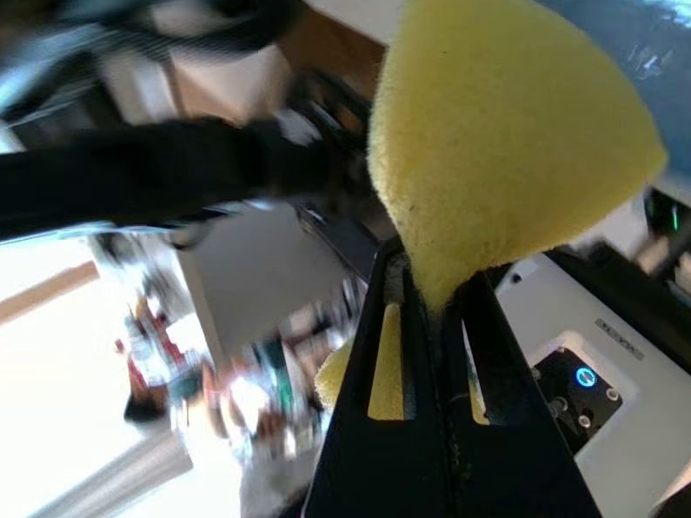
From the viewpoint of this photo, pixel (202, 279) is 62.1 in away.
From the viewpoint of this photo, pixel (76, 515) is 155.4 in away.
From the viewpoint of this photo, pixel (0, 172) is 14.6 in away.
